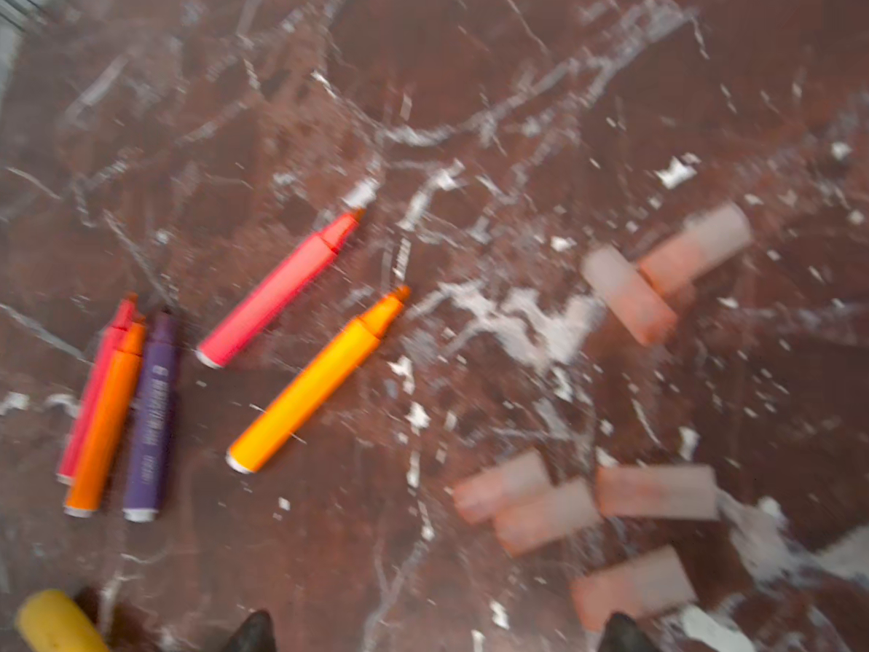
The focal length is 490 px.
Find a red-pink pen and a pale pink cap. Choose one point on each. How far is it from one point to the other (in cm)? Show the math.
Red-pink pen: pixel (315, 254), depth ~ 26.2 cm
Pale pink cap: pixel (646, 585), depth ~ 16.0 cm
Gap in the image plane ~ 17.8 cm
Depth gap = 26.2 - 16.0 = 10.2 cm
Straight-line distance = sqrt(gap in the image plane**2 + depth gap**2) = sqrt(17.8**2 + 10.2**2) = 20.5 cm
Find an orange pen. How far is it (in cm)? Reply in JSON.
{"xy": [116, 394], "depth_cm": 31.6}
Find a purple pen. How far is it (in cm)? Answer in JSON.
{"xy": [160, 355], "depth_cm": 30.3}
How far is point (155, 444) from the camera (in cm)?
28.8
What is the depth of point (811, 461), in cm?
15.5
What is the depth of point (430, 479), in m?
0.213
